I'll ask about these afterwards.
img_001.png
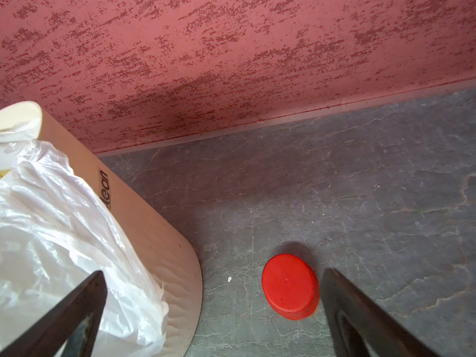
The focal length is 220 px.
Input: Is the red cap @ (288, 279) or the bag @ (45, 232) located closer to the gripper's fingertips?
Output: the bag
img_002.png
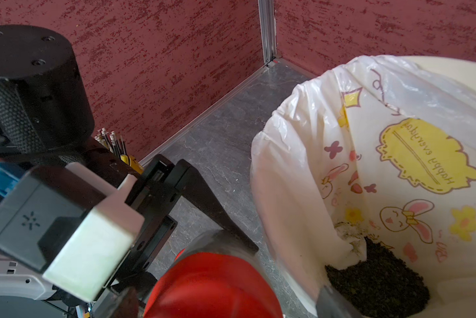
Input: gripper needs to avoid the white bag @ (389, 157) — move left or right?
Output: left
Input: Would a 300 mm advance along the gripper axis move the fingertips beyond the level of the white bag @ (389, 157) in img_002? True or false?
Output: true
